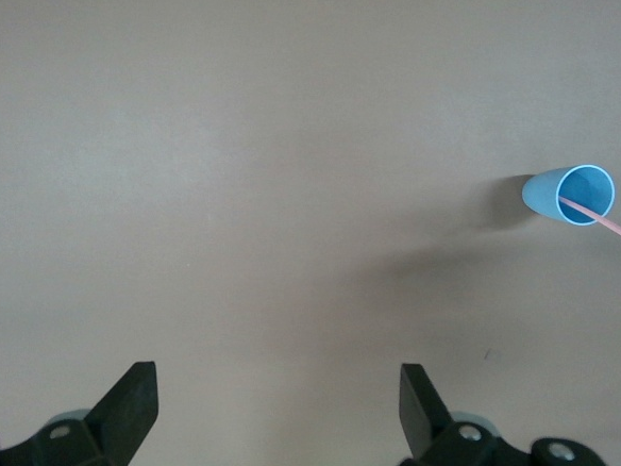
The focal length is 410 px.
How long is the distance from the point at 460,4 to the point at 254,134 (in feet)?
1.161

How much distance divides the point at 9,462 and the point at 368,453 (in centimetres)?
68.4

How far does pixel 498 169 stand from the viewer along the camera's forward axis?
0.630 m

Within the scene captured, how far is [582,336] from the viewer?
2.204 feet

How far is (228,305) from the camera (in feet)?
2.106

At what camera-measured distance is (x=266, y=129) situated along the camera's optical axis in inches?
23.96

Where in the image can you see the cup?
(569,195)

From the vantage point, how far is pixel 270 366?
2.157ft

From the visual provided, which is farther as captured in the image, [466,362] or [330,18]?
[466,362]

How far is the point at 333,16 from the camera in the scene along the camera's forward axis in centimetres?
59.1

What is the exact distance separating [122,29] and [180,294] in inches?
15.63

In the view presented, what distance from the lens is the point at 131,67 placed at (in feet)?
1.934

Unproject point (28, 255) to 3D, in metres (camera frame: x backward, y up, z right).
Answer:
(-0.619, -0.035, -0.433)

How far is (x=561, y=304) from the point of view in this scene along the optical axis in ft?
2.175

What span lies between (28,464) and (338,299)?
22.14 inches

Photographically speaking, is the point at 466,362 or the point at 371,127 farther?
the point at 466,362

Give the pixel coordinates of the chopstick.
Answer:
[602, 220]

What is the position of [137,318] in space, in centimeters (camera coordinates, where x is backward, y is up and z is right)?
(-63.9, -13.4, -27.1)

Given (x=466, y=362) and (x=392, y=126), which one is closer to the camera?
(x=392, y=126)
